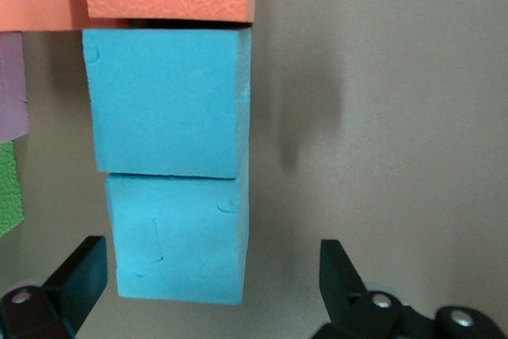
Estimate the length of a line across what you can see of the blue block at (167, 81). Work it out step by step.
Actual size ~ 5.8 cm
Endpoints: (167, 29), (167, 175)
Size in pixels = 175 - 29 = 146 px
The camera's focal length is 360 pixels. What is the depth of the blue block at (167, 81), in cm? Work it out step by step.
Distance = focal length * actual size / size in pixels = 360 * 5.8 / 146 = 14.3 cm
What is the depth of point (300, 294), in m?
0.228
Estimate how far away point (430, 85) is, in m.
0.187
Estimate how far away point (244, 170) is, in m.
0.176
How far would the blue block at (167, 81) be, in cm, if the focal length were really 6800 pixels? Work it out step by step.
Distance = focal length * actual size / size in pixels = 6800 * 5.8 / 146 = 270.1 cm
